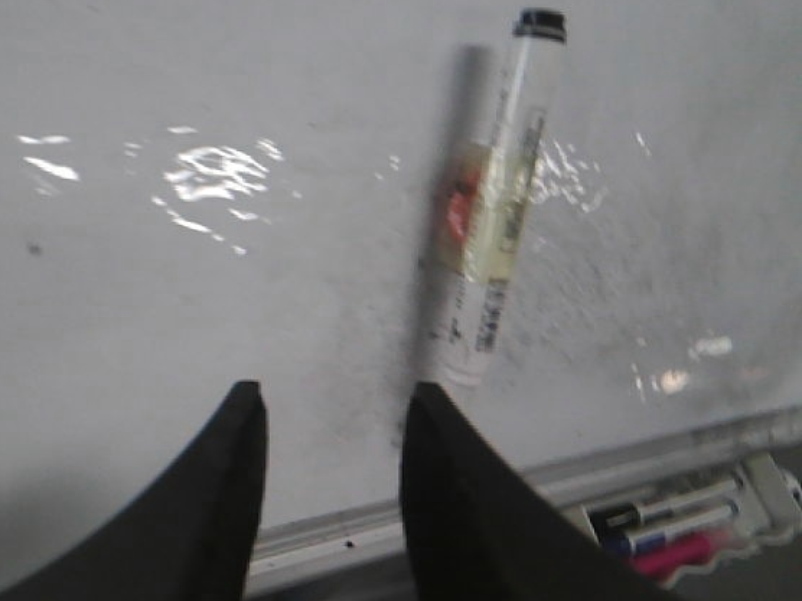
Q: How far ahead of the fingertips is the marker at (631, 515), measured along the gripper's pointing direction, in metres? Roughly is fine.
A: about 0.28 metres
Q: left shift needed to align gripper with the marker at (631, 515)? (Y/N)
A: N
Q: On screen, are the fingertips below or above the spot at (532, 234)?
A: below
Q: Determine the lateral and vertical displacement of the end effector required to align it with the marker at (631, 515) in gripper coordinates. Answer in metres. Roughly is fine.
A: right by 0.20 metres / down by 0.27 metres
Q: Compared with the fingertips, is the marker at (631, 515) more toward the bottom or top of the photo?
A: bottom
